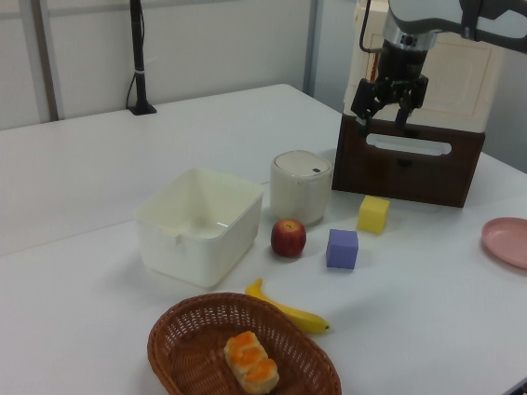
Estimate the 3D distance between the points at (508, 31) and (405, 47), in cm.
26.0
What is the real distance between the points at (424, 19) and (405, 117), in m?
0.301
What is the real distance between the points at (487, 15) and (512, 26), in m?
0.035
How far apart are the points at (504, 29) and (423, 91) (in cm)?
34.4
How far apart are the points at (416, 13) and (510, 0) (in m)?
0.127
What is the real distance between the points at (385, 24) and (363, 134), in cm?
18.6
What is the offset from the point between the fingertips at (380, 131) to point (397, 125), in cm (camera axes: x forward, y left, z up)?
2.2, -3.4, 1.6
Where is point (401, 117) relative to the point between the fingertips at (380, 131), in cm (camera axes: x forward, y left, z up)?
0.9, -4.1, 2.7
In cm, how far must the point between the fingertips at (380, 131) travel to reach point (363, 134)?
5.0
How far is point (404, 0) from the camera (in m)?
0.749
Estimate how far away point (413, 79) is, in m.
0.941
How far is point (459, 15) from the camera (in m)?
0.706
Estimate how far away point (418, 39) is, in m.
0.888
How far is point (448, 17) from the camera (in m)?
0.718
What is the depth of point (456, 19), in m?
0.711
